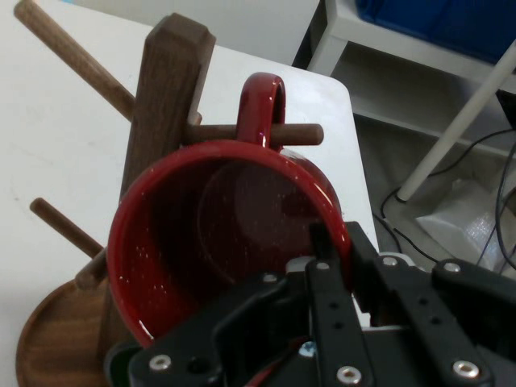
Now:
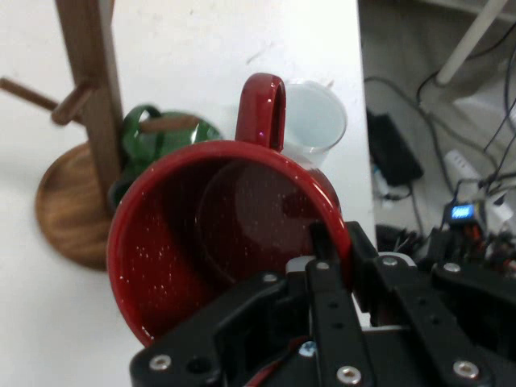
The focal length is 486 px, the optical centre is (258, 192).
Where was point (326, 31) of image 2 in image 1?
[332, 160]
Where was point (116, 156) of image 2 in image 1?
hidden
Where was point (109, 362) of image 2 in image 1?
out of view
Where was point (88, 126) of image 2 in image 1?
hidden
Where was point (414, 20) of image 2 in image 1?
[374, 139]
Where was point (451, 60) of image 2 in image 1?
[412, 180]
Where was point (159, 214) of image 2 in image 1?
moved
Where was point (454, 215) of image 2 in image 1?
hidden
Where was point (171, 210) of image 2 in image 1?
moved
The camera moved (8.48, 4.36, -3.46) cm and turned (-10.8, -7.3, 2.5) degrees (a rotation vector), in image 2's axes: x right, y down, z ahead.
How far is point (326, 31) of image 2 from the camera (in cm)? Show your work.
Match in image 1: (332, 160)
Lens distortion: small
With the camera's turn undone = (332, 160) rotated by (10.8, 7.3, -2.5) degrees = (397, 58)
Disparity in x = 397 - 326 = 71 px
Pixels from centre = 397 - 258 = 139 px
Depth = (focal length · move right - pixels from centre · move ahead) / disparity = (486 · 8.48 - 139 · (-3.46)) / 71 = (4121.28 - (-480.94)) / 71 = 4602.22 / 71 = 64.8 cm
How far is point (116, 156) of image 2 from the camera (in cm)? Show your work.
Match in image 1: hidden, so can't triangulate
Depth ≈ 37.8 cm
